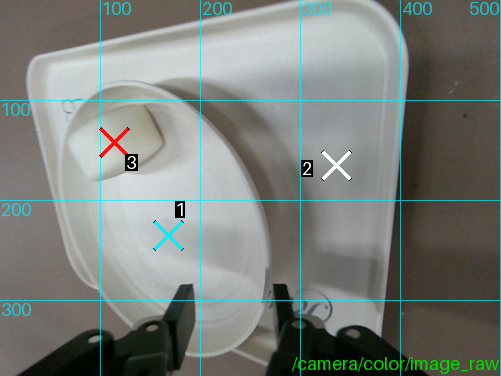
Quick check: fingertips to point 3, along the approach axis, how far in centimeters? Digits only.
4.6
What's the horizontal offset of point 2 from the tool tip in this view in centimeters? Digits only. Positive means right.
+5.5
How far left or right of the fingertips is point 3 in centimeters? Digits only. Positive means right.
-8.0
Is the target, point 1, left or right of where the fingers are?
left
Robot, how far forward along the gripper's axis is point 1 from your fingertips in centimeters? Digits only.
8.4
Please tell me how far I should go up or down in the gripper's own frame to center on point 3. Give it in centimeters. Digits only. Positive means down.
-8.6
